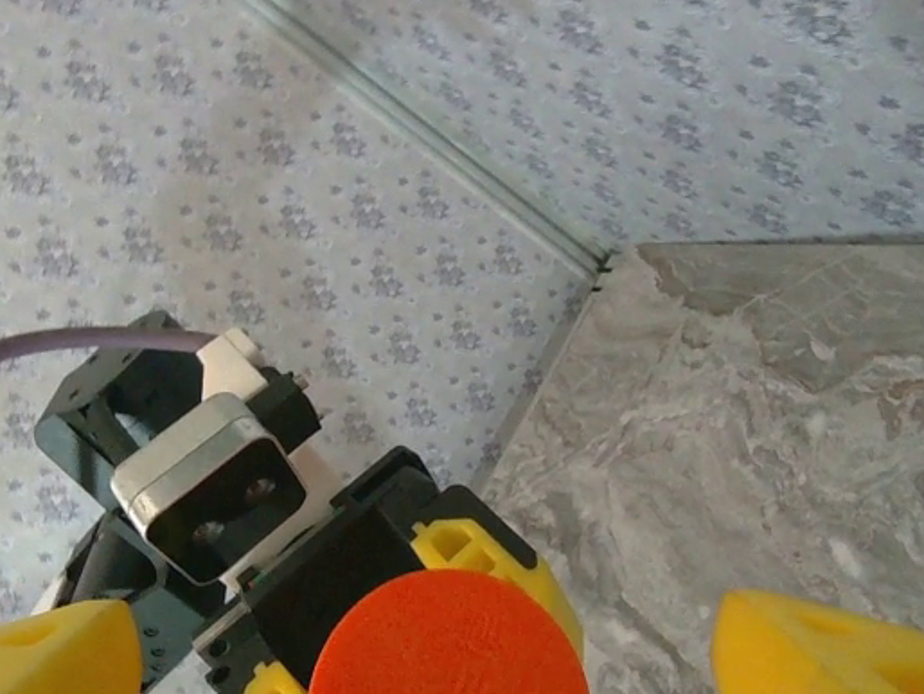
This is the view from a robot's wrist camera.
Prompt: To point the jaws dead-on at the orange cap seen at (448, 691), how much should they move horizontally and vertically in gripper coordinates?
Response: right 0.4 cm and down 2.9 cm

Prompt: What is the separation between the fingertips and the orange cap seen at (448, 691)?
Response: approx 3.2 cm

